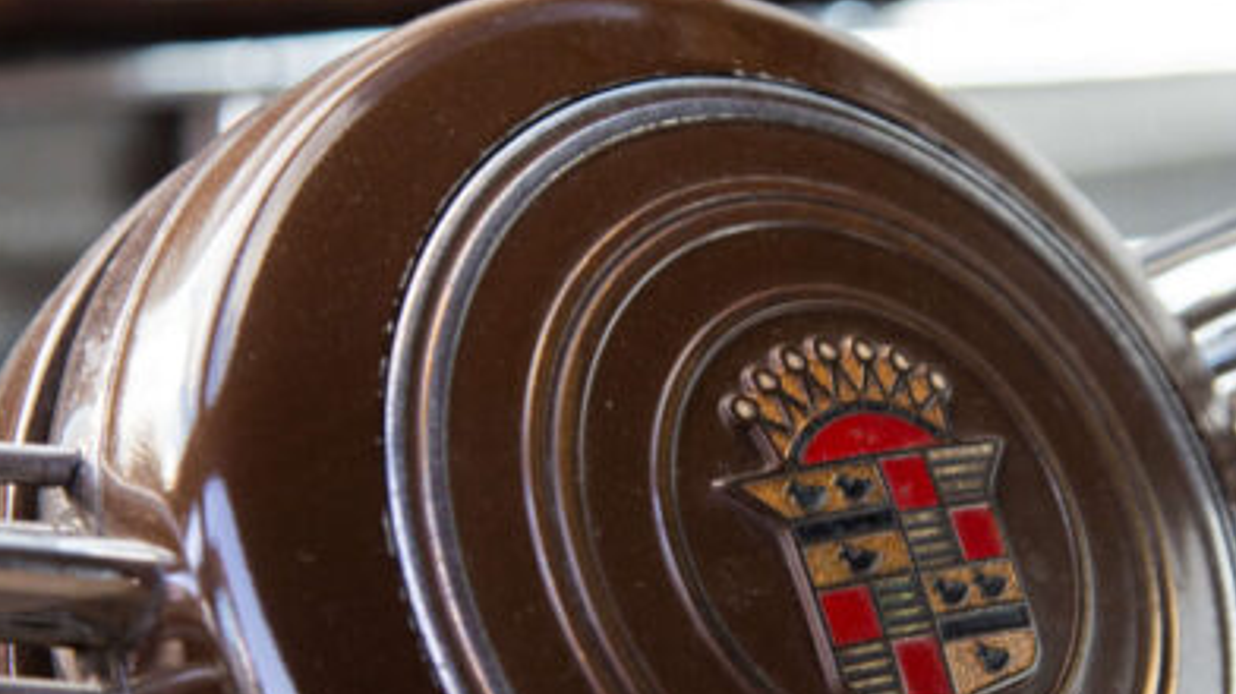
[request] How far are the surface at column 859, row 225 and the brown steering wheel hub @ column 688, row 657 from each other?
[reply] Roughly 59 mm.
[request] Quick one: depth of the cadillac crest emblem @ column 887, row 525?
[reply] Roughly 451 mm.
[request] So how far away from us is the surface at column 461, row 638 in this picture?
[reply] Roughly 421 mm.
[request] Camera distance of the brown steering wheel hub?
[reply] Roughly 434 mm.
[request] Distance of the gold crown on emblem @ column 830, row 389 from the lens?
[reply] Roughly 455 mm.
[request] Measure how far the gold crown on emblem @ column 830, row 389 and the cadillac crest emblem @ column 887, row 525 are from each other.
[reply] Roughly 15 mm.
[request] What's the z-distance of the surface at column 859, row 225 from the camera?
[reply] Roughly 471 mm.
